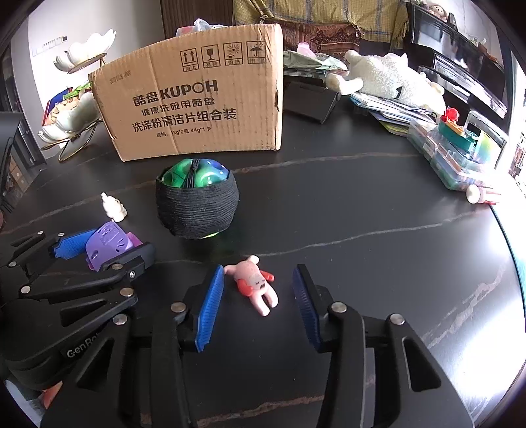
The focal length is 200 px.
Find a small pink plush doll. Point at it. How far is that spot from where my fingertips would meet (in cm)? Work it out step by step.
Where the fingertips would meet: pixel (259, 270), depth ≈ 12.9 cm
Small pink plush doll: pixel (251, 280), depth ≈ 12.1 cm
Ahead = object depth - fingertip depth = 12.1 - 12.9 = -0.8 cm
Right of the fingertips ≈ -0.5 cm
Down from the fingertips ≈ 0.4 cm
Total distance = √(ahead² + right² + down²) = √((-0.8)² + (-0.5)² + 0.4²) = 1.0 cm
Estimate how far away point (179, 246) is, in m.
0.158
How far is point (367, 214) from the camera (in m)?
0.169
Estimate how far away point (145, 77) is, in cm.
15.5
